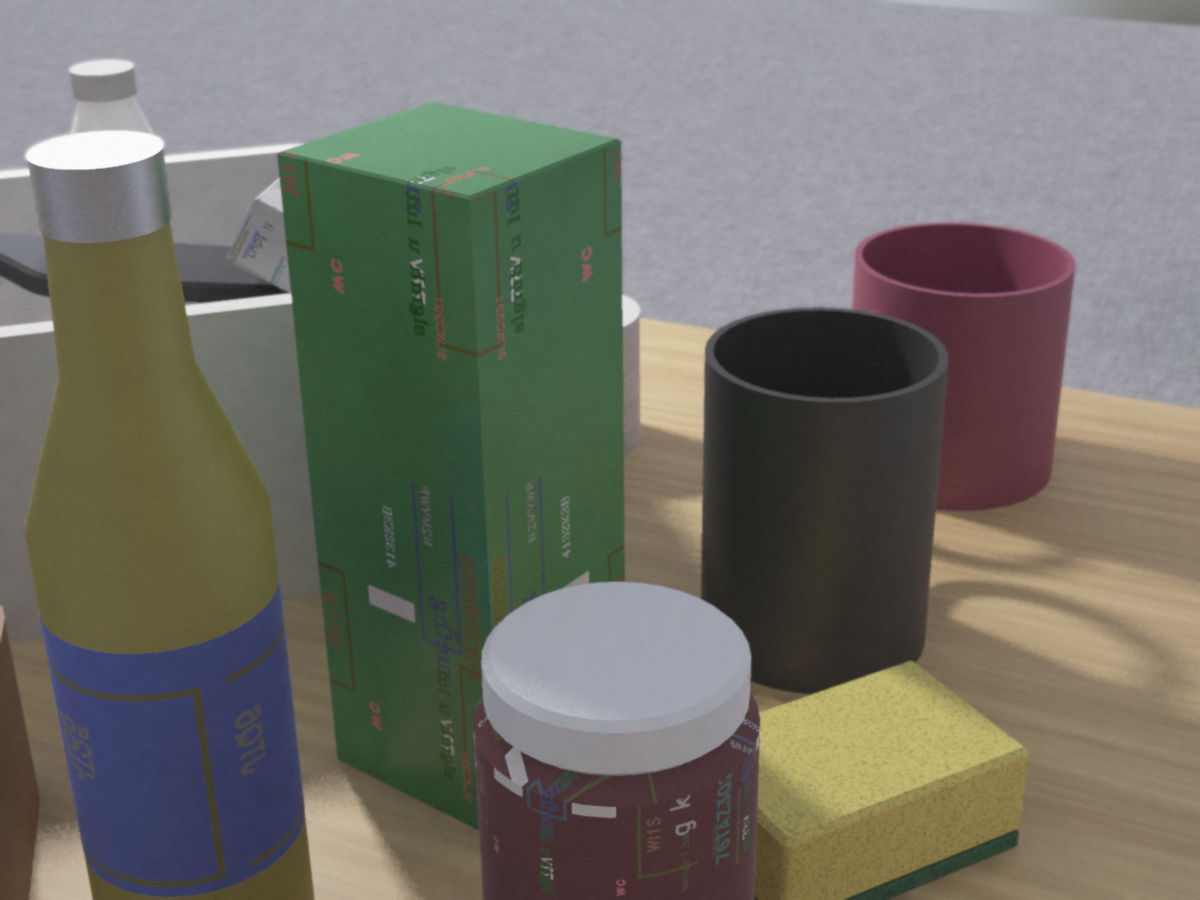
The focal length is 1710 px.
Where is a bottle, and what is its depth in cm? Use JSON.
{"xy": [155, 561], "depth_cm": 40.4}
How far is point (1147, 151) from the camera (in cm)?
358.9
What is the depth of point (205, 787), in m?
0.434
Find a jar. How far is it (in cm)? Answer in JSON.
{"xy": [617, 749], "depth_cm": 37.8}
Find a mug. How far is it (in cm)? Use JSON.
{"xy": [981, 345], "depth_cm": 68.0}
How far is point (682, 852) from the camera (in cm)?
39.1
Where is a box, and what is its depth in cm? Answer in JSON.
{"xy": [452, 409], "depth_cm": 46.7}
